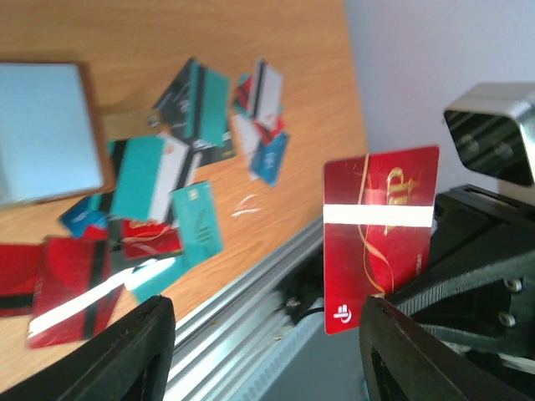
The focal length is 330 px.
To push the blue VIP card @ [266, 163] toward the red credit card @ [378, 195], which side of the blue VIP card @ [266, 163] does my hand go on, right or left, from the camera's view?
Left
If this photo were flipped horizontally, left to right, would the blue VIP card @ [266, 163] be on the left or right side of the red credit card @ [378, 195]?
Right
